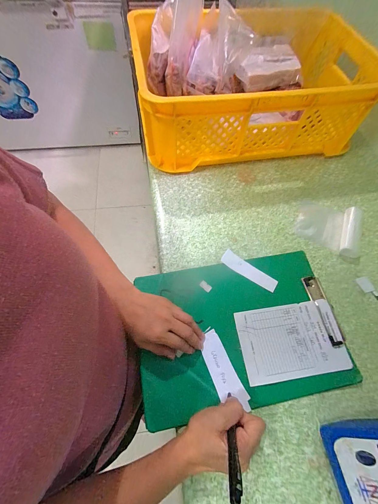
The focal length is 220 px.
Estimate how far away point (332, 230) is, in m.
0.441
